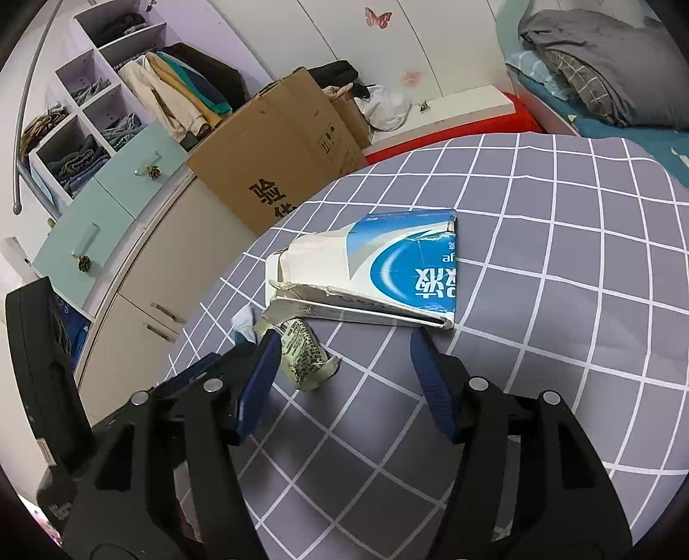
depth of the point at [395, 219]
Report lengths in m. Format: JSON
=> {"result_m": 0.144}
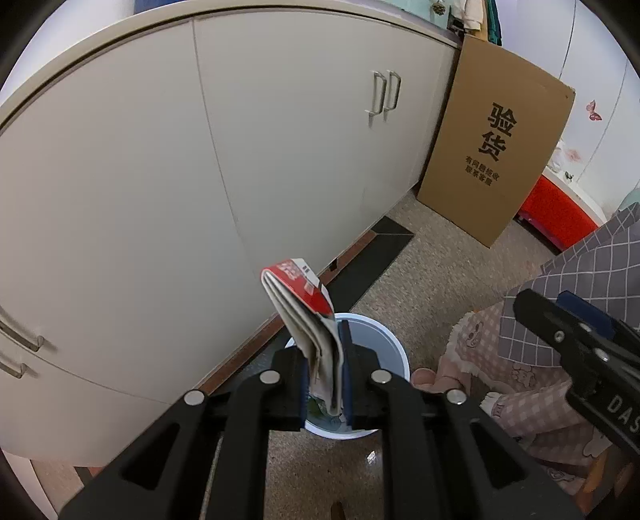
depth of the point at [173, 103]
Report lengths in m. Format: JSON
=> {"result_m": 0.168}
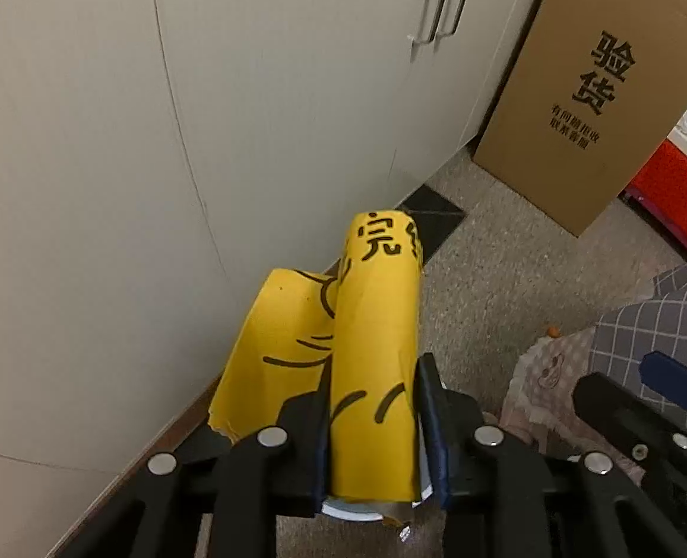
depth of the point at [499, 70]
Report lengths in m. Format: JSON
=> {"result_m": 0.765}
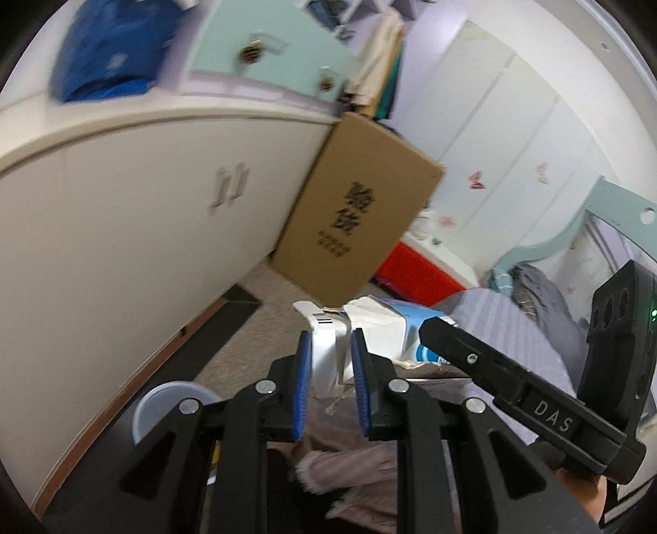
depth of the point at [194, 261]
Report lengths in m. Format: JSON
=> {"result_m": 0.600}
